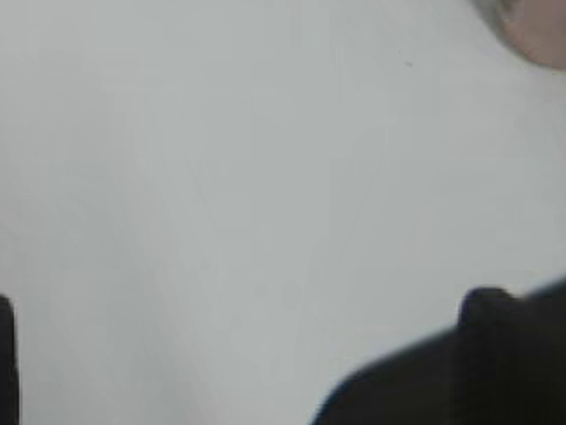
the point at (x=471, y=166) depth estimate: 34.9 cm.
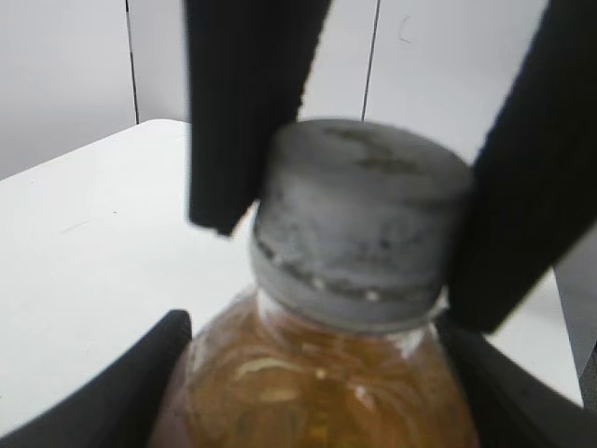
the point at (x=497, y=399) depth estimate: 7.9 cm.
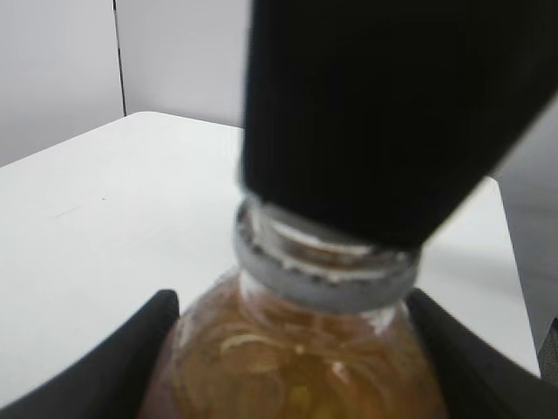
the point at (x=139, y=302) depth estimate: 32.7 cm.
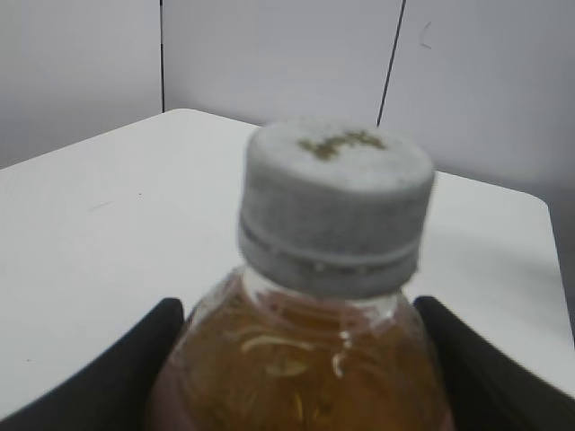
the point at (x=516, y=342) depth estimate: 32.3 cm.
